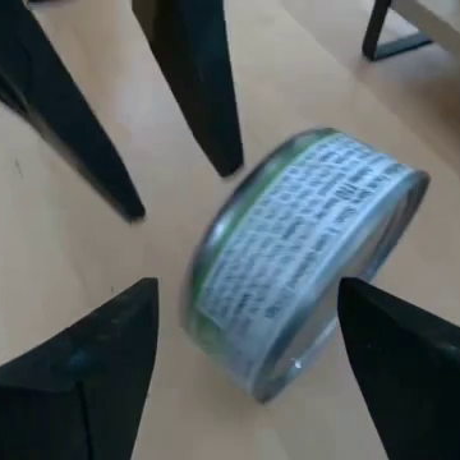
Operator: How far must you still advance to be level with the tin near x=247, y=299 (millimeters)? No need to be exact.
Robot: 6 millimeters
